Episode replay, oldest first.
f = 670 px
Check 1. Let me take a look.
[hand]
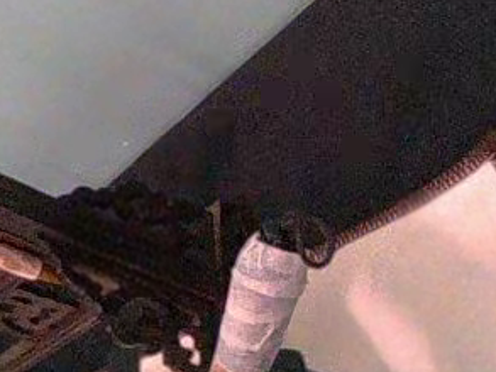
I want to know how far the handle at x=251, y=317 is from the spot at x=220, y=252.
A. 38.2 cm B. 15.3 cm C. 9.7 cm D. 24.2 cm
B.

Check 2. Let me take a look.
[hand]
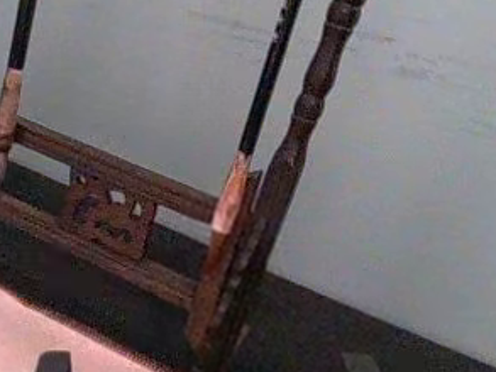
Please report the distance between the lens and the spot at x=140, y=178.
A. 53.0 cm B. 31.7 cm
B.

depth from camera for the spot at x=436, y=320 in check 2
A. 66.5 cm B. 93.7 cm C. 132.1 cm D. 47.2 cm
D.

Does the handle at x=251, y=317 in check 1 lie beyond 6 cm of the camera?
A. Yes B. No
A.

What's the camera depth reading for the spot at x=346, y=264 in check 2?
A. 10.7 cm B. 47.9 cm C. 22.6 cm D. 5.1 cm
B.

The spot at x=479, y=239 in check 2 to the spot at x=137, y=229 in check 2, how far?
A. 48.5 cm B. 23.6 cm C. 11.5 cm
B.

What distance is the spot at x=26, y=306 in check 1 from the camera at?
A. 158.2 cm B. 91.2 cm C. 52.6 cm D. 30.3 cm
D.

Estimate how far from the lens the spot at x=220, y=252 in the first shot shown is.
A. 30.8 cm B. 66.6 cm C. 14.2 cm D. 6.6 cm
A.

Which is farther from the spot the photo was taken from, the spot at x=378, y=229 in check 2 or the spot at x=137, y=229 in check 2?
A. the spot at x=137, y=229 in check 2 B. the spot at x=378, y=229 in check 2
B.

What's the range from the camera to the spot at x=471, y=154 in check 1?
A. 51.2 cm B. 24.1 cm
B.

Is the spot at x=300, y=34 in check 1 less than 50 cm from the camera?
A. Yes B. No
A.

